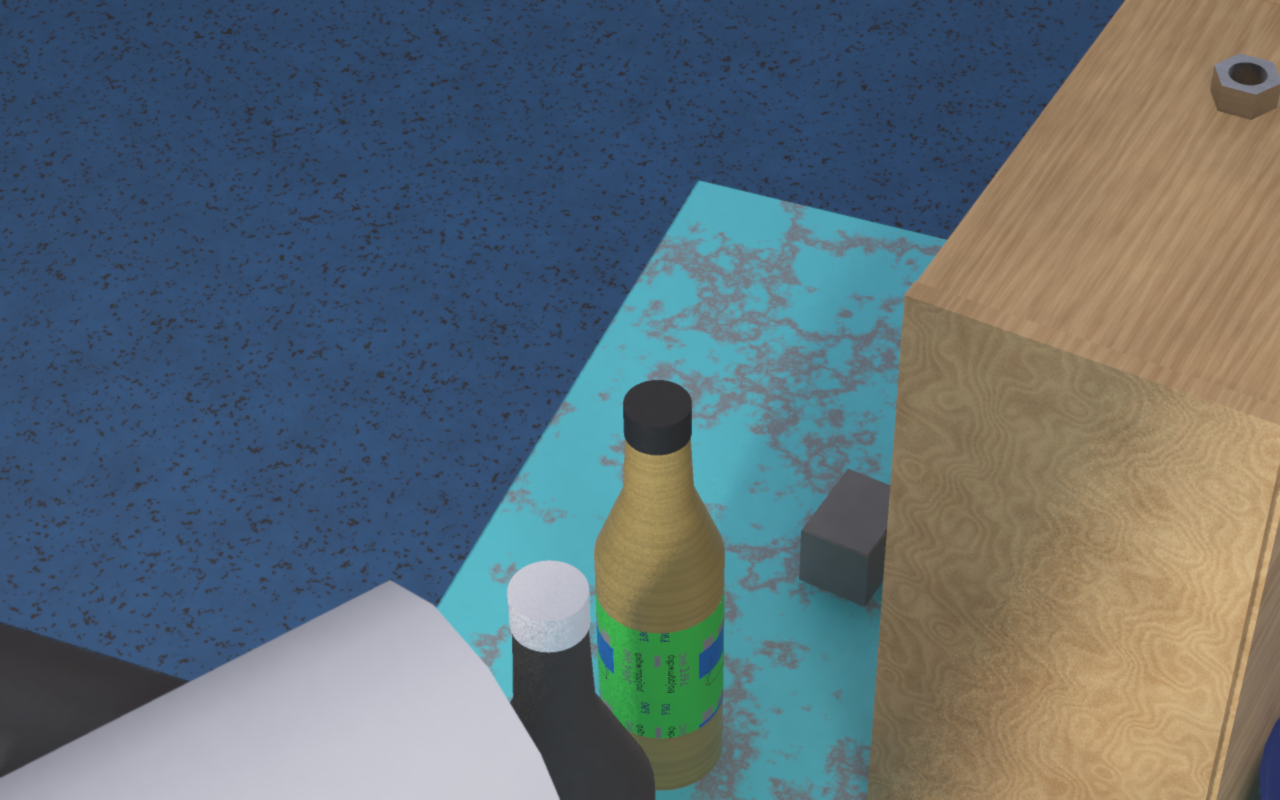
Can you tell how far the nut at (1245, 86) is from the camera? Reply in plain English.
The nut at (1245, 86) is at a depth of 1.093 metres.
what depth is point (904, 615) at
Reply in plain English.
Point (904, 615) is at a depth of 1.140 metres.
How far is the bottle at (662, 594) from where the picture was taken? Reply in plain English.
The range from the camera to the bottle at (662, 594) is 1.161 metres.
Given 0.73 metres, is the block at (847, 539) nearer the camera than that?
nope
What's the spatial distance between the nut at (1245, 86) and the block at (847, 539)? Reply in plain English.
The distance of the nut at (1245, 86) from the block at (847, 539) is about 0.342 metres.
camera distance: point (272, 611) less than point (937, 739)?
nope
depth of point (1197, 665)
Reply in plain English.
The estimated depth of point (1197, 665) from the camera is 1.065 metres.
